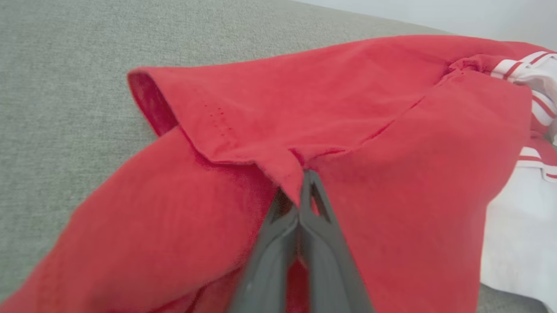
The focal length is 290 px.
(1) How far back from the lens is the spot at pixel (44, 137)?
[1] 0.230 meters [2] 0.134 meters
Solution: 2
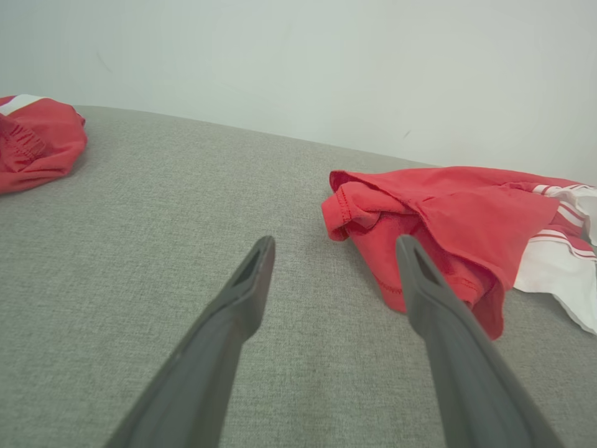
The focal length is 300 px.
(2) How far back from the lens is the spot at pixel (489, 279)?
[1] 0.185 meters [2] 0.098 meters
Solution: 1
